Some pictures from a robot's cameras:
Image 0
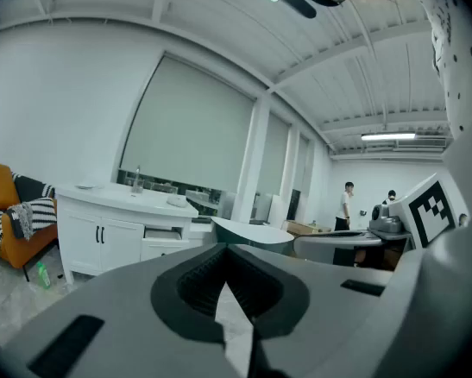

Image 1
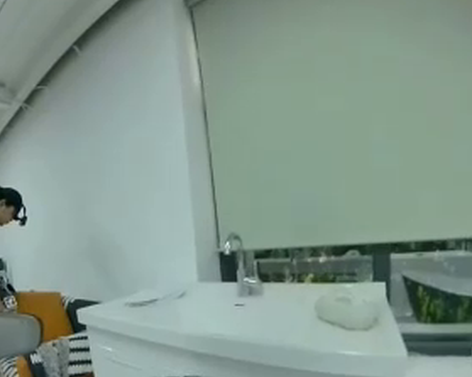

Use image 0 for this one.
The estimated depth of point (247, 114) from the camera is 1.91 m.
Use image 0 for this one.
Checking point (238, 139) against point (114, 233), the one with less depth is point (114, 233).
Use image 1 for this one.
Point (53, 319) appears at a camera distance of 1.34 m.
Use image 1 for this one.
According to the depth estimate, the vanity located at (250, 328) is 0.68 m from the camera.
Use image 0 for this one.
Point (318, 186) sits 3.30 m from the camera.
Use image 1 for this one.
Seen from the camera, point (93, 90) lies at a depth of 1.66 m.
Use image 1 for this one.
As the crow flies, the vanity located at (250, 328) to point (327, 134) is 0.88 m.
